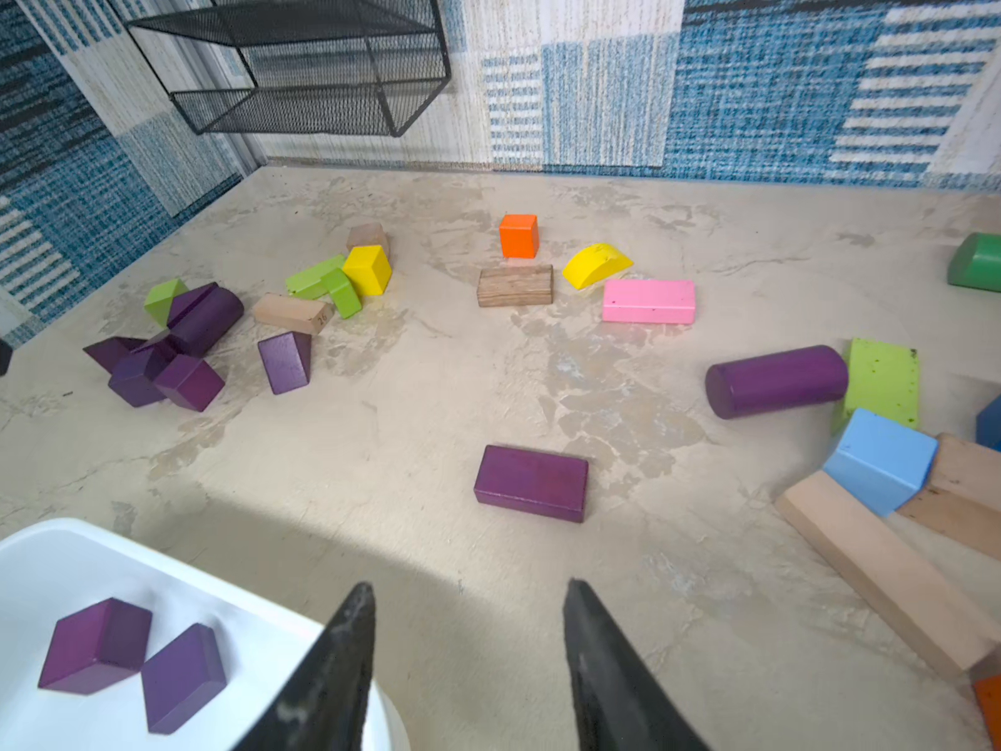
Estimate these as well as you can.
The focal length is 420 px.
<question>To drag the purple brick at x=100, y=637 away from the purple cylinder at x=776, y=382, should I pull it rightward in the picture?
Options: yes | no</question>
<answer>no</answer>
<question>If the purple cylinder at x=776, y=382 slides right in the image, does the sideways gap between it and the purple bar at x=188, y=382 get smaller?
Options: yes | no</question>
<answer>no</answer>
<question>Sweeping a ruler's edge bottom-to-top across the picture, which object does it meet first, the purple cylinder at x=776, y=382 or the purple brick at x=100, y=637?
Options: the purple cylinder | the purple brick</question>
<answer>the purple brick</answer>
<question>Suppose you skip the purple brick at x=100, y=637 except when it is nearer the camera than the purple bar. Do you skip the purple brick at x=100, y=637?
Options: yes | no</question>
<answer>no</answer>
